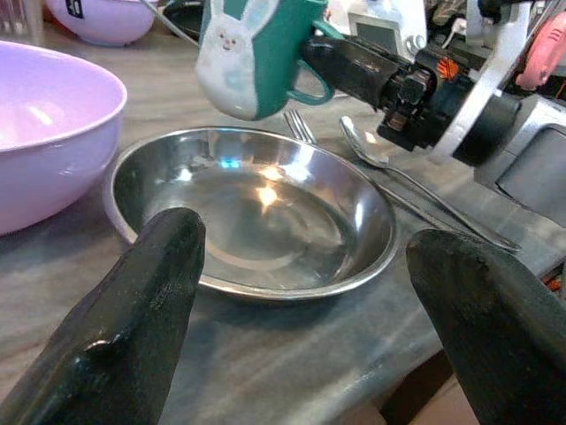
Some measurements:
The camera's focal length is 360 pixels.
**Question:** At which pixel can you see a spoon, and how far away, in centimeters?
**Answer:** [376, 153], 34cm

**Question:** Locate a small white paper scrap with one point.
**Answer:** Not in frame.

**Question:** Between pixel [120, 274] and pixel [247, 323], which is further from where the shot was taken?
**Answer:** Pixel [247, 323].

